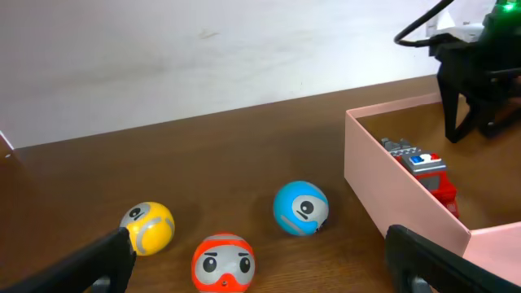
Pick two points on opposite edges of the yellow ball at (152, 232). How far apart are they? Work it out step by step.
Actual size ≈ 5.5 cm
Edges: (136, 205), (162, 248)
Apparent size = sqrt((162 - 136)^2 + (248 - 205)^2) = 50 px
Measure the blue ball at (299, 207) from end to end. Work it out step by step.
Actual size ≈ 5.6 cm
Edges: (277, 193), (323, 223)
Apparent size = sqrt((323 - 277)^2 + (223 - 193)^2) = 55 px
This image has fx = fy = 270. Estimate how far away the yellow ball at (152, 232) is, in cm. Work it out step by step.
Distance from the camera = focal length * actual size / apparent size = 270 * 5.5 / 50 = 29.7 cm
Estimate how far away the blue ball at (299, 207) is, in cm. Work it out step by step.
Distance from the camera = focal length * actual size / apparent size = 270 * 5.6 / 55 = 27.5 cm
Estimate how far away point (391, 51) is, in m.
0.580
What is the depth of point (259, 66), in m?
0.572
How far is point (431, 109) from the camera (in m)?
0.323
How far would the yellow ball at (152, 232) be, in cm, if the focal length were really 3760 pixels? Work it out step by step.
Distance from the camera = focal length * actual size / apparent size = 3760 * 5.5 / 50 = 413.6 cm
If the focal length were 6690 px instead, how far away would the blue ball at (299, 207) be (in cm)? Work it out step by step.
Distance from the camera = focal length * actual size / apparent size = 6690 * 5.6 / 55 = 681.2 cm
